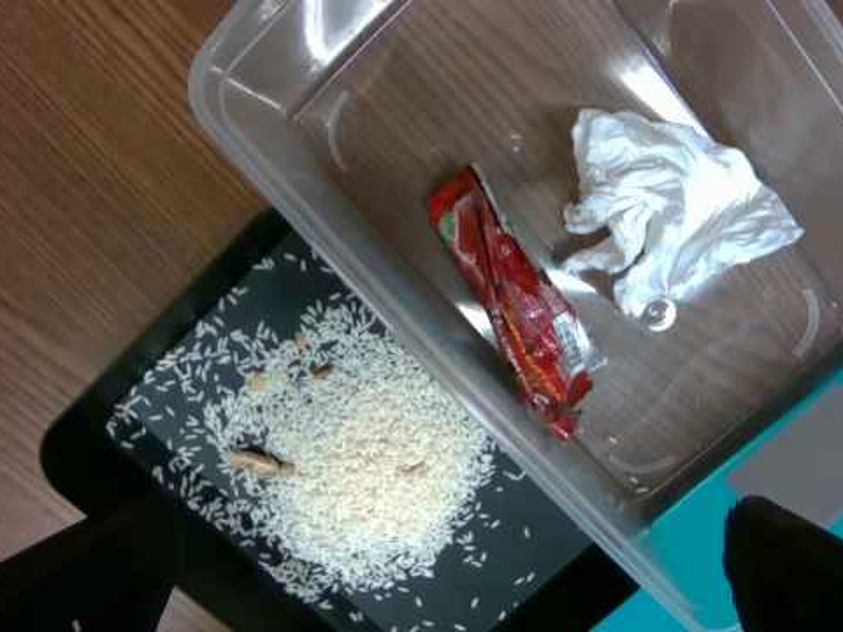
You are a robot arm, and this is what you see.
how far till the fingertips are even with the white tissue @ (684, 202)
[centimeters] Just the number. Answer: 17.3
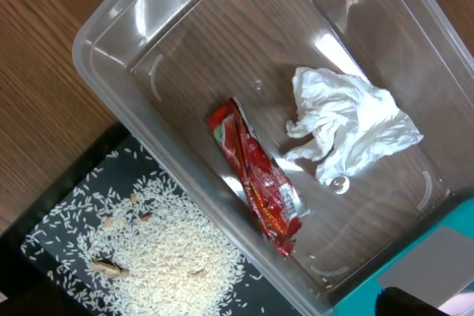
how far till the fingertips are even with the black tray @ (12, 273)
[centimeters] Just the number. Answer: 15.6
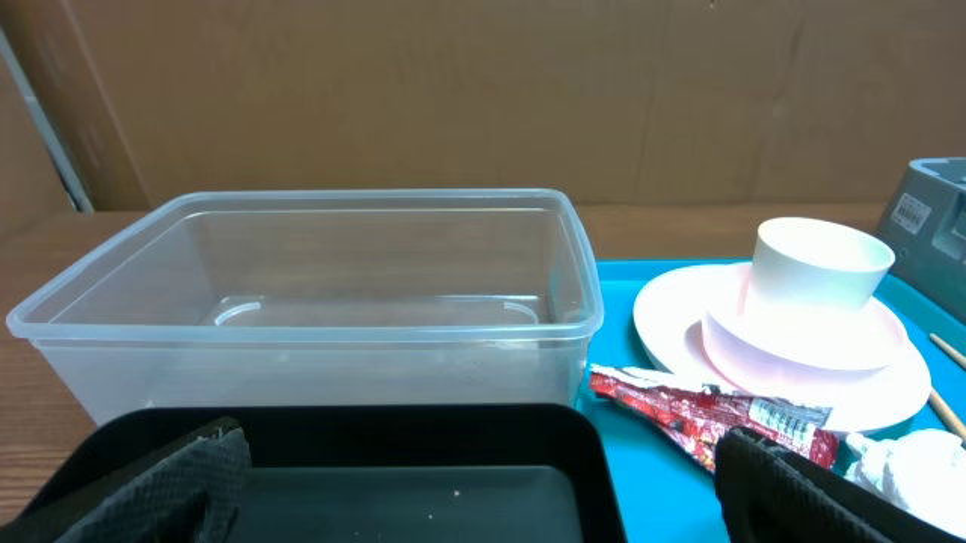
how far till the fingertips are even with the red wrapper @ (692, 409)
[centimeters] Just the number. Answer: 14.8
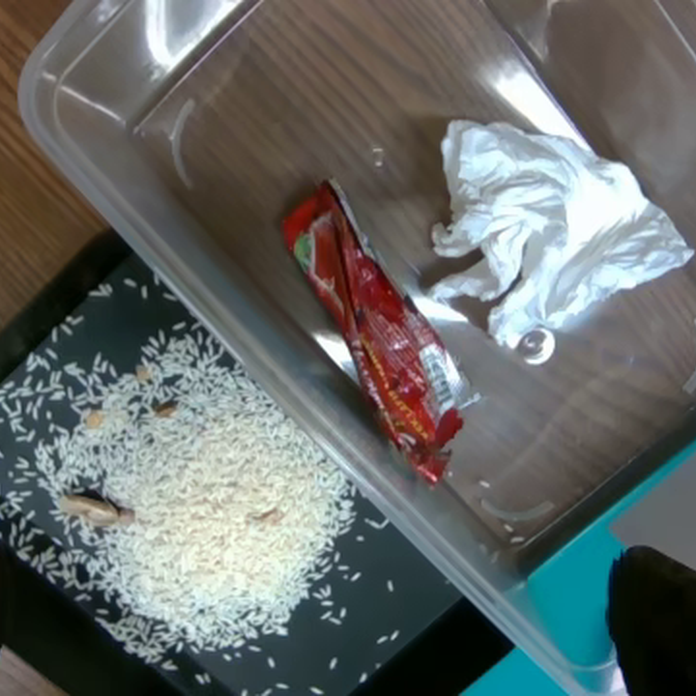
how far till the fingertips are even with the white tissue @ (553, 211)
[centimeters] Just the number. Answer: 17.4
